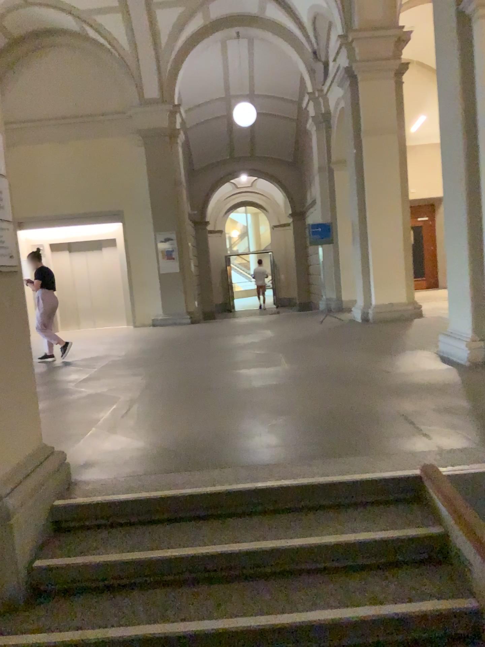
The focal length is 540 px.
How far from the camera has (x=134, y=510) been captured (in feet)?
8.53

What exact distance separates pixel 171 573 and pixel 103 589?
298mm

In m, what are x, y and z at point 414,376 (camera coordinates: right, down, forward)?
(1.48, 0.48, 4.67)

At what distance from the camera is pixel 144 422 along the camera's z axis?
3.94 meters

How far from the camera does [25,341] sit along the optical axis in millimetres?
2711

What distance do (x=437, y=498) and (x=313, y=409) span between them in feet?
5.52

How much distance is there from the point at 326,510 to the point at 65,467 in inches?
54.3

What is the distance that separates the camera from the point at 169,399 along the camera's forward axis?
180 inches

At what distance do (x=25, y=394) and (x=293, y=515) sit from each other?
143cm

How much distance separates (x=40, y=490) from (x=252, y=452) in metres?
1.18

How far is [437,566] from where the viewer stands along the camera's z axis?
2270 mm

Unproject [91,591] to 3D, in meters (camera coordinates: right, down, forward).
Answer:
(-0.66, 1.16, 2.32)

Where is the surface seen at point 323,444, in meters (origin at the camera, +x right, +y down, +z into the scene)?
(0.47, 0.73, 3.17)

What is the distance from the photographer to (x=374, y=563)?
2328 millimetres

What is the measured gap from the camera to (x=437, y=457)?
2.80 meters

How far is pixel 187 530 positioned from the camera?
249cm

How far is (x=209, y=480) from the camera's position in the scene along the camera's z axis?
2771mm
